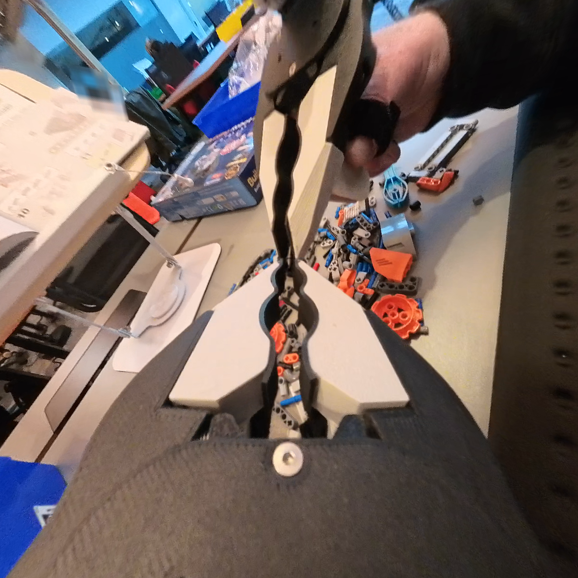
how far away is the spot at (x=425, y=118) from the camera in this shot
It's roughly 0.188 m from the lens.
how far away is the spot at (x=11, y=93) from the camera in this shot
It's roughly 0.308 m from the lens.
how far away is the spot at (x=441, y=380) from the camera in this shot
It's roughly 0.069 m from the lens.
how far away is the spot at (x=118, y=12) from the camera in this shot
It's roughly 4.918 m from the lens.
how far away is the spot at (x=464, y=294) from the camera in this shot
It's roughly 0.190 m from the lens.
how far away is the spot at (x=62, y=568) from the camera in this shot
It's roughly 0.038 m from the lens.
